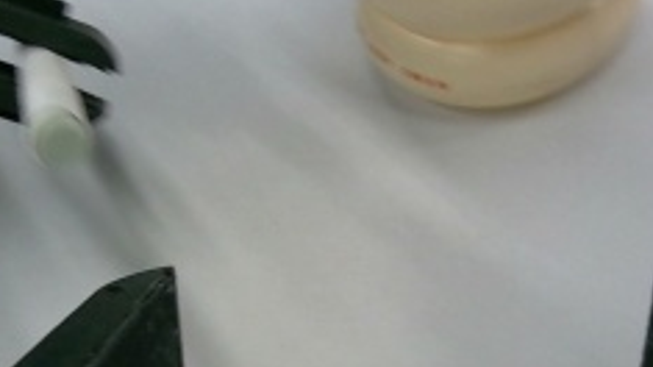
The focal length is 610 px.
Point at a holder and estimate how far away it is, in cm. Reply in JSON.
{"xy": [490, 20], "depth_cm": 17.9}
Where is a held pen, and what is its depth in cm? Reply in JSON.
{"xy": [56, 115], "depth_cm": 14.8}
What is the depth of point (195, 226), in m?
0.23
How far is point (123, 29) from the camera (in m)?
0.29
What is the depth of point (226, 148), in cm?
24.2
